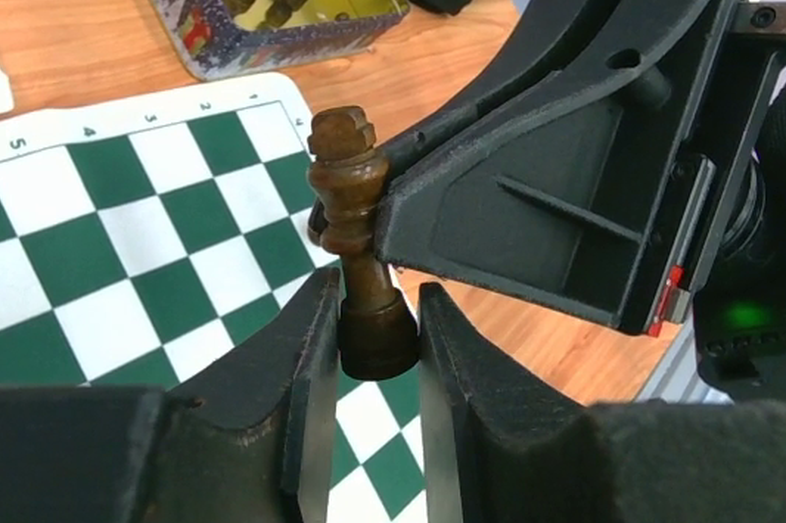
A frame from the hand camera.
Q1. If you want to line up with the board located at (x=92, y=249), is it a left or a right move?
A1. left

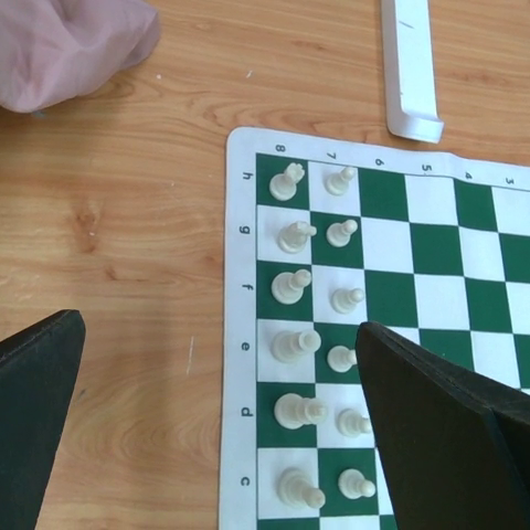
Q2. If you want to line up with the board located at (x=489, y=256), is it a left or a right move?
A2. right

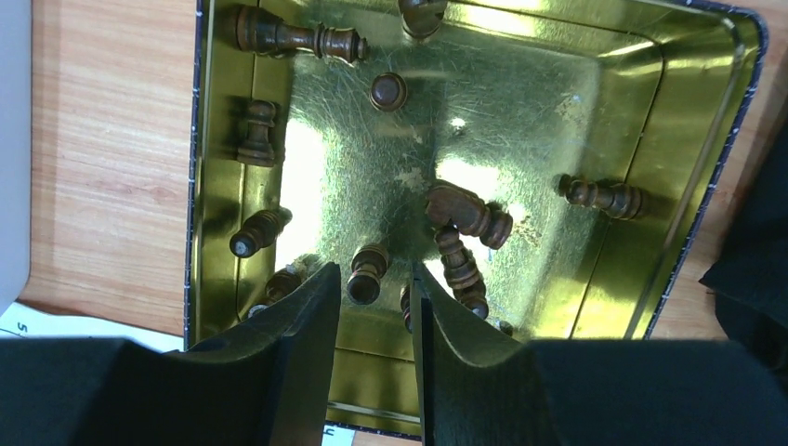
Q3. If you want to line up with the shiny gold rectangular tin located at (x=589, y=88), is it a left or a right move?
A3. right

